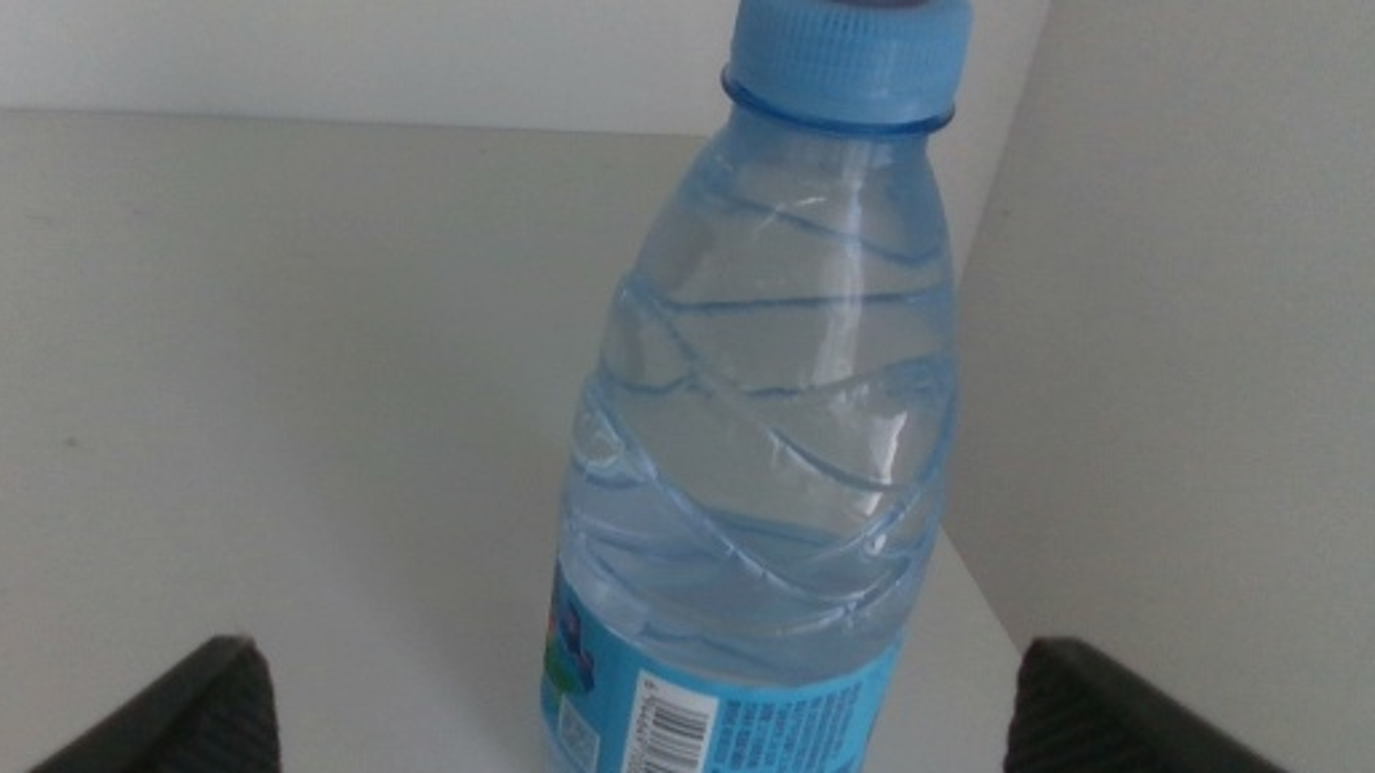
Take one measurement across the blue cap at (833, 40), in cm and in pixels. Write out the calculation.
Real size ≈ 2.9 cm
Edges: (737, 23), (961, 64)
Apparent size = √((961 − 737)² + (64 − 23)²) = 228 px
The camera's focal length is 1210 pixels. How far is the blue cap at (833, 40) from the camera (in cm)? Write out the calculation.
Distance from the camera = focal length × real size / apparent size = 1210 × 2.9 / 228 = 15.4 cm
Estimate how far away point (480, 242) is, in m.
0.456
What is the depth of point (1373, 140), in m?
0.357
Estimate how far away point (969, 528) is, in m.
0.589
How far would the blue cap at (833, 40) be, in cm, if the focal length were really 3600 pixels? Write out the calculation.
Distance from the camera = focal length × real size / apparent size = 3600 × 2.9 / 228 = 45.8 cm
